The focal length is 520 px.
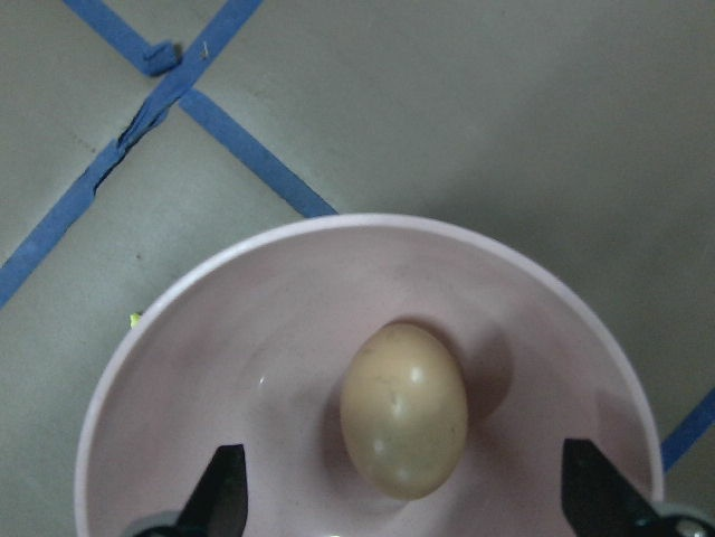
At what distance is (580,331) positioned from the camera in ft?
0.44

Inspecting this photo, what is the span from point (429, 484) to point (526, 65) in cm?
15.1

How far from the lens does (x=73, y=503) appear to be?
0.20m

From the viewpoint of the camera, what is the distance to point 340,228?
5.03 inches

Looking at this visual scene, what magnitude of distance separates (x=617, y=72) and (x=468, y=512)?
0.17 m

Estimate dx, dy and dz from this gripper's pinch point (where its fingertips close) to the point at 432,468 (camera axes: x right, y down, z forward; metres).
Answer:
(0.010, 0.004, 0.001)

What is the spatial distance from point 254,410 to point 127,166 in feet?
0.34

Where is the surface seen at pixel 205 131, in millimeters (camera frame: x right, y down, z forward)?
(-58, -50, 192)

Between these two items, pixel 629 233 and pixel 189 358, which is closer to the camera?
pixel 189 358

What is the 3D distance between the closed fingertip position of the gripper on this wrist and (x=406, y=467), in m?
0.004

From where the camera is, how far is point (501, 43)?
19.0 centimetres

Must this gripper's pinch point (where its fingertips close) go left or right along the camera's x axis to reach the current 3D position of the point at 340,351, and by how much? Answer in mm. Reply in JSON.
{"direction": "left", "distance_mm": 20}

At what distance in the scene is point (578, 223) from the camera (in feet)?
0.64

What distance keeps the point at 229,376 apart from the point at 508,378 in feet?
0.32

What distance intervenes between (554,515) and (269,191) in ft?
0.48

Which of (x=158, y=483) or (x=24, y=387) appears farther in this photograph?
(x=24, y=387)

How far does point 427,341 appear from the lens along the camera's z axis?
169 millimetres

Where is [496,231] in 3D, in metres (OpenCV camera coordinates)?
(0.051, -0.014, 0.196)

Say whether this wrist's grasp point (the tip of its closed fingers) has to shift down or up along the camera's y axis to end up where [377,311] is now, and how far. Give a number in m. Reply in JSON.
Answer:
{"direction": "up", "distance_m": 0.043}

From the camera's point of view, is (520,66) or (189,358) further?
(520,66)

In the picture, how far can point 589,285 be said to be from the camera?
7.78 inches

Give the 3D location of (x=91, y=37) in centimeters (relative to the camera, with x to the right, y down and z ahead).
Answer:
(-9.9, -8.4, 18.8)

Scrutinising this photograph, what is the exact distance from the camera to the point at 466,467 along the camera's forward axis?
0.19 m

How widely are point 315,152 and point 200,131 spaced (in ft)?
0.14

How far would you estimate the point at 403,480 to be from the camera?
16.2 cm
